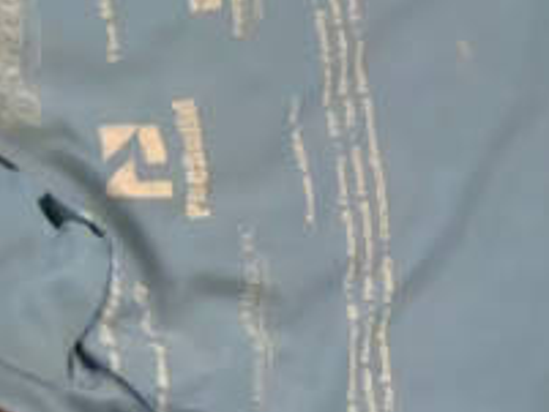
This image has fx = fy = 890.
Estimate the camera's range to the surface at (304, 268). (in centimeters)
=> 39.4 cm
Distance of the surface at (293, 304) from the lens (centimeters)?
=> 40.1 cm
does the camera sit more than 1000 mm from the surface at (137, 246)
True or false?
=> False
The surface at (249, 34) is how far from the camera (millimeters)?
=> 386 mm
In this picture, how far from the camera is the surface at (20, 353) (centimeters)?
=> 51.4 cm
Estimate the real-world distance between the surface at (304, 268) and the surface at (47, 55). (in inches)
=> 6.9 in
